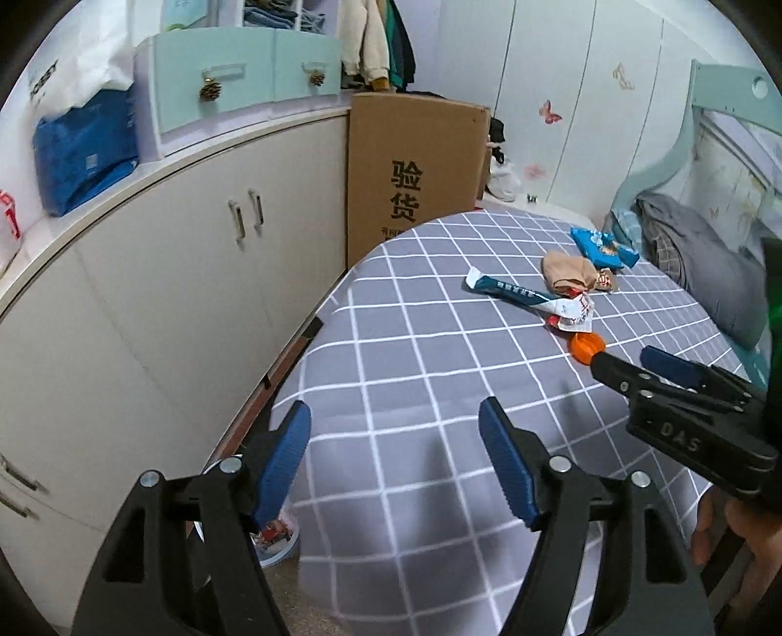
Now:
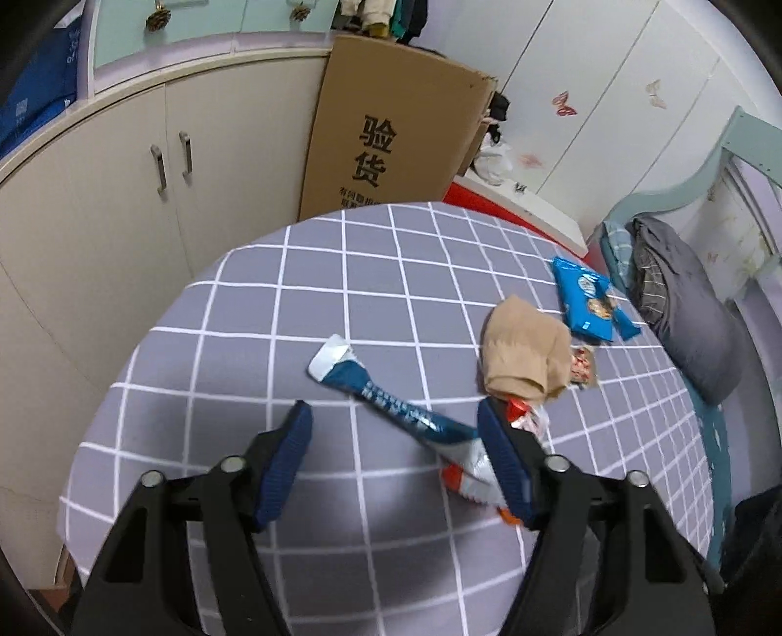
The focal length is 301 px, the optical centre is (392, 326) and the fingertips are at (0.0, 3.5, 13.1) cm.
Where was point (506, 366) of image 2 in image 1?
[560, 276]
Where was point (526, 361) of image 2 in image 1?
[570, 273]
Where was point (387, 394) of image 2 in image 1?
[509, 284]
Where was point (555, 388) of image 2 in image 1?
[591, 283]
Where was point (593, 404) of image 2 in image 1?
[620, 302]
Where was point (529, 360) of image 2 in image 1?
[572, 272]
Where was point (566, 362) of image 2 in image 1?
[593, 273]
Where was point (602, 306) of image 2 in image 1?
[609, 249]
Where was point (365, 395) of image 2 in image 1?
[499, 286]
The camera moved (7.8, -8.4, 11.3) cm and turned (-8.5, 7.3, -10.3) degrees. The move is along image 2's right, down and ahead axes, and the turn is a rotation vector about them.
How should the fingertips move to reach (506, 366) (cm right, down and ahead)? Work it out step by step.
In image 1: (560, 276)
Lens distortion: significant, but it mostly cancels in the depth
With the camera's turn undone = (560, 276) rotated by (8.5, -7.3, 10.3) degrees = (527, 260)
Shift in y = 260 − 366 = -106 px
Pixels from centre = 260 − 326 = -66 px
Depth = (focal length × move down − pixels from centre × move ahead) ÷ shift = (301 × (-8.4) − (-66) × 11.3) ÷ (-106) = (-2528.4 − (-745.8)) ÷ (-106) = -1782.6 ÷ (-106) = 16.8 cm
Right of the camera ≈ 6.7 cm
Down from the camera ≈ 2.3 cm
From the fingertips = (right, down, depth) − fingertips = (6.7, 2.3, 16.8) − (0.0, 3.5, 13.1) = (6.7, -1.2, 3.7) cm
Between the fingers? no
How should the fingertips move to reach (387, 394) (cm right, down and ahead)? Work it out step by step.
In image 1: (509, 284)
Lens distortion: small
With the camera's turn undone = (509, 284) rotated by (8.5, -7.3, 10.3) degrees = (479, 258)
Shift in y = 258 − 394 = -136 px
Pixels from centre = 258 − 326 = -68 px
Depth = (focal length × move down − pixels from centre × move ahead) ÷ shift = (301 × (-8.4) − (-68) × 11.3) ÷ (-136) = (-2528.4 − (-768.4)) ÷ (-136) = -1760 ÷ (-136) = 12.9 cm
Right of the camera = (x − centre x) × depth ÷ focal length = (387 − 392) × 12.9 ÷ 301 = -0.2 cm
Down from the camera = (y − centre y) × depth ÷ focal length = (394 − 326) × 12.9 ÷ 301 = 2.9 cm
From the fingertips = (right, down, depth) − fingertips = (-0.2, 2.9, 12.9) − (0.0, 3.5, 13.1) = (-0.2, -0.6, -0.2) cm
Between the fingers? yes
